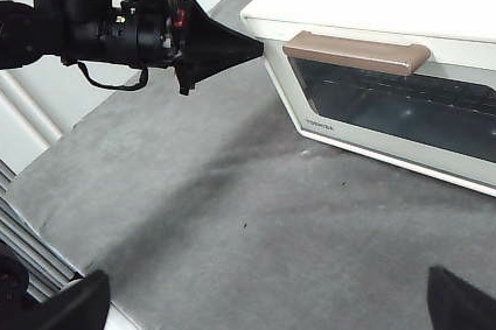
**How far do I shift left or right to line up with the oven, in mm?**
131 to the right

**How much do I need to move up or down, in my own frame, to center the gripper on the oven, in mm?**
2 up

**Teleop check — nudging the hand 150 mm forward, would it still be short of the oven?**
Yes.

